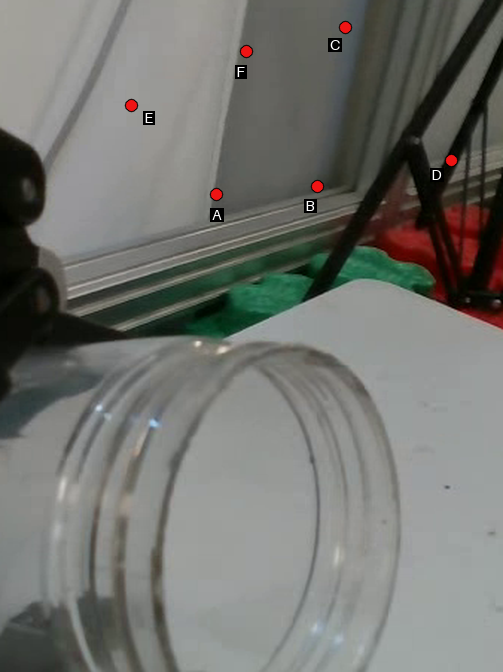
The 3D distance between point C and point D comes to 18.8 centimetres.
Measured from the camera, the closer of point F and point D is point F.
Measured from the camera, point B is 108.1 centimetres away.
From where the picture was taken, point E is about 76.6 centimetres away.
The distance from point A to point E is 17.5 centimetres.
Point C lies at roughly 99.2 centimetres from the camera.
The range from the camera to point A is 91.8 centimetres.
